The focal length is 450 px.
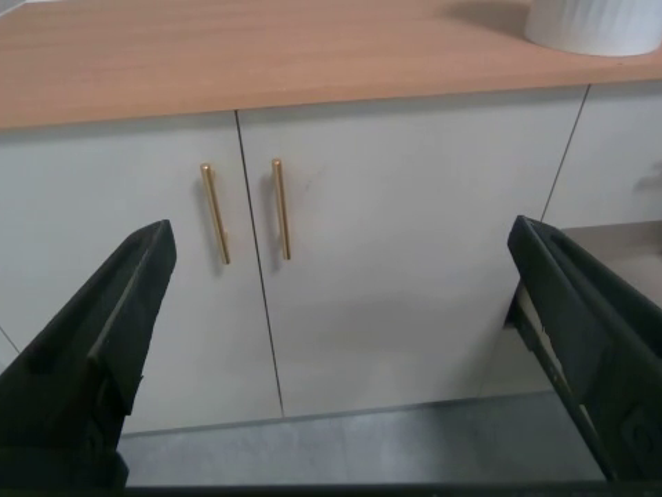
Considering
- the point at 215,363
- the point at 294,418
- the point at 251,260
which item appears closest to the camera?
the point at 251,260

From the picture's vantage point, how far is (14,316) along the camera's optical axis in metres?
0.63

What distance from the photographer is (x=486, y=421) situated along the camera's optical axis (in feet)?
3.42

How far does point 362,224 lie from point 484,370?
487mm

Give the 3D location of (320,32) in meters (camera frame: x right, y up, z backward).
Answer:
(-0.016, 0.331, -0.686)

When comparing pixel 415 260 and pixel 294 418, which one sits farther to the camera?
pixel 294 418

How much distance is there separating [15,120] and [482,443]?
41.16 inches

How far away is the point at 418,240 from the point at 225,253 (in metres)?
0.28

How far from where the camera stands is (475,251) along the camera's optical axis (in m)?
0.69

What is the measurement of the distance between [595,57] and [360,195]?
1.064ft

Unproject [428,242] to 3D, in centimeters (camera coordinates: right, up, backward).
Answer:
(14.2, 0.8, -66.1)

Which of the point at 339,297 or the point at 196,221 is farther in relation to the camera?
the point at 339,297

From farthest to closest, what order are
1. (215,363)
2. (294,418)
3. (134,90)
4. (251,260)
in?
1. (294,418)
2. (215,363)
3. (251,260)
4. (134,90)

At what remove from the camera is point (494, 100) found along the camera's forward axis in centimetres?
52.6

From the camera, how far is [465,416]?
41.55 inches

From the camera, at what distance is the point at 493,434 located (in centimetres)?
102.3

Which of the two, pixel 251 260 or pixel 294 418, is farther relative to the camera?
pixel 294 418

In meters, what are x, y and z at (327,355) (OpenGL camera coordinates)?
(-0.007, -0.196, -0.813)

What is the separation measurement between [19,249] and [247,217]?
11.77 inches

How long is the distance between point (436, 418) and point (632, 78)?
2.626ft

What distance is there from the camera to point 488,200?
2.059 ft

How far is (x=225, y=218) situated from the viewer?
58.4cm

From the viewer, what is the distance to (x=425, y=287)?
726mm
